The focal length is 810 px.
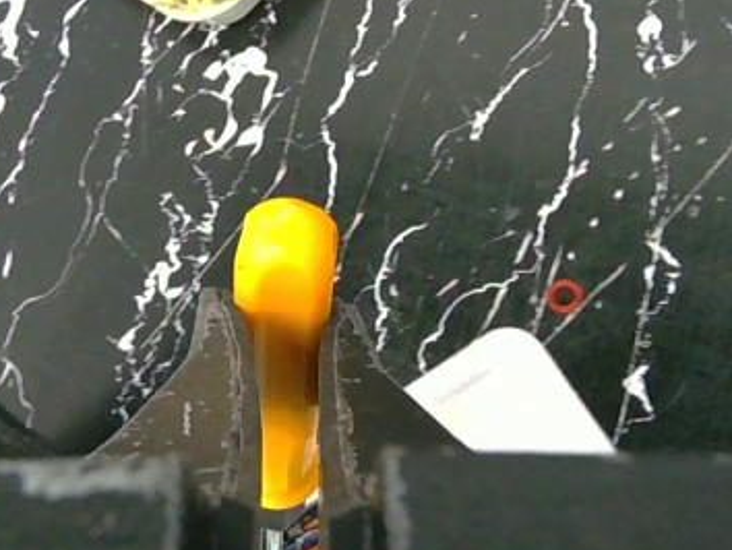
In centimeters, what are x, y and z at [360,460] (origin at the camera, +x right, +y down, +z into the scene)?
(-0.1, 1.8, 8.0)

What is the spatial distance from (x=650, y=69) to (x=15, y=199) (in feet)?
0.76

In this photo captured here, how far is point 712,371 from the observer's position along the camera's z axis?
0.688 feet

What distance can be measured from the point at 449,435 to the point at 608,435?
13.6 centimetres

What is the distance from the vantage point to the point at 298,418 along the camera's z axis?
0.464ft

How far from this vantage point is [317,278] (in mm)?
122

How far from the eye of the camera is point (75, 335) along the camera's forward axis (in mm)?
279

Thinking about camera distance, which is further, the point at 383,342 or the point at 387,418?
the point at 383,342

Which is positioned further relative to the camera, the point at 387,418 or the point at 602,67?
the point at 602,67

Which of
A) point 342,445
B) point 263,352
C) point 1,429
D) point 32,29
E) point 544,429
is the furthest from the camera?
point 32,29

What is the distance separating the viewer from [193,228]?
27.5 centimetres

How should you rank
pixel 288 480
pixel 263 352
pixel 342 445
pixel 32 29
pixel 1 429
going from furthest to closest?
pixel 32 29 → pixel 1 429 → pixel 288 480 → pixel 263 352 → pixel 342 445

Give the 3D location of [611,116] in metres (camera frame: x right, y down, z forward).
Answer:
(0.070, -0.046, 0.236)

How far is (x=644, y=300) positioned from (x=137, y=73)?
0.20 meters

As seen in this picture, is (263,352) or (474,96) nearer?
(263,352)

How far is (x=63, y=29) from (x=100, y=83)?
38 millimetres

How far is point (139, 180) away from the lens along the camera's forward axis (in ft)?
0.94

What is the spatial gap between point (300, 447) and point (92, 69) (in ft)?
0.72

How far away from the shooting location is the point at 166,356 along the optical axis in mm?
264

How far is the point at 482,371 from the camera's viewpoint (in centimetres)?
21.1

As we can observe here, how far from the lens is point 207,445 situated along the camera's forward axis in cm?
8.4

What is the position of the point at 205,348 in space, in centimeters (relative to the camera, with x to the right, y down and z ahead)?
(-2.4, 1.1, 11.9)
